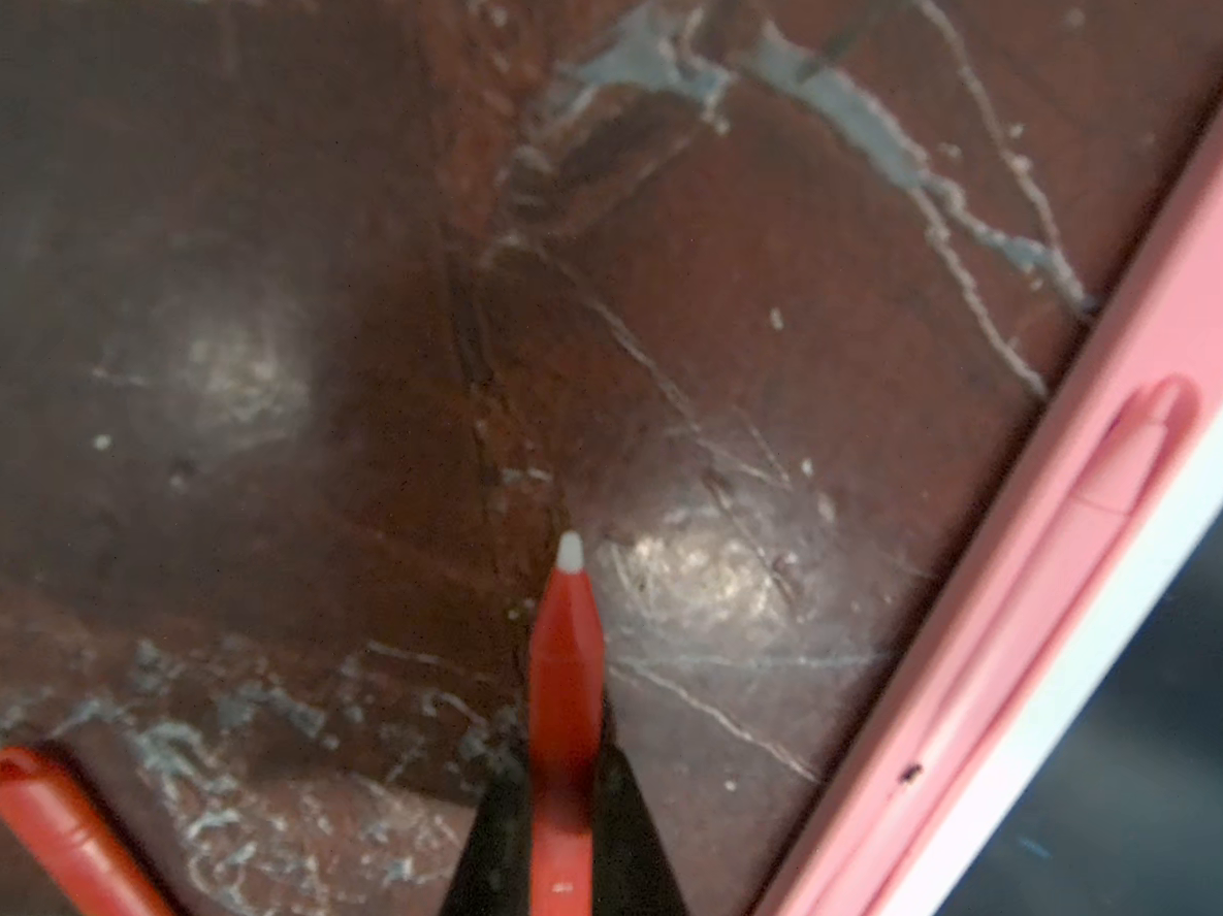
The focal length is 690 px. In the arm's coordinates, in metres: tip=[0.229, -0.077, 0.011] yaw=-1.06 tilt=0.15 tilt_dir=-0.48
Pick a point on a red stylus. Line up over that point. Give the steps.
Red stylus: at (562, 688)
Where the gripper would land: (557, 776)
Error right in the picture ≈ 0.001 m
Error up in the picture ≈ 0.018 m
Picture right, in the arm's axes = (cos(yaw), sin(yaw)) = (cos(-1.06), sin(-1.06)) = (0.489, -0.872)
Picture up, in the arm's axes = (-sin(yaw), cos(yaw)) = (0.872, 0.489)
Move = error right × picture right + error up × picture up = 0.001 × (0.489, -0.872) + 0.018 × (0.872, 0.489) = (0.016, 0.008) m
Goal = tip + move = (0.229, -0.077) + (0.016, 0.008) = (0.245, -0.069) m
Distance to move = √(0.016² + 0.008²) = 0.018 m
Lined up already (within 0.02 m)? 0.018 < 0.02, so yes
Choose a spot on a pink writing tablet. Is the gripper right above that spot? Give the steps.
Pink writing tablet: at (1006, 624)
Where the gripper would land: (557, 776)
Error right in the picture ≈ 0.056 m
Error up in the picture ≈ 0.024 m
Picture right, in the arm's axes = (cos(yaw), sin(yaw)) = (cos(-1.06), sin(-1.06)) = (0.489, -0.872)
Picture up, in the arm's axes = (-sin(yaw), cos(yaw)) = (0.872, 0.489)
Move = error right × picture right + error up × picture up = 0.056 × (0.489, -0.872) + 0.024 × (0.872, 0.489) = (0.048, -0.037) m
Goal = tip + move = (0.229, -0.077) + (0.048, -0.037) = (0.277, -0.114) m
Distance to move = √(0.048² + (-0.037)²) = 0.061 m
Lined up (within 0.02 m)? 0.061 ≥ 0.02, so no
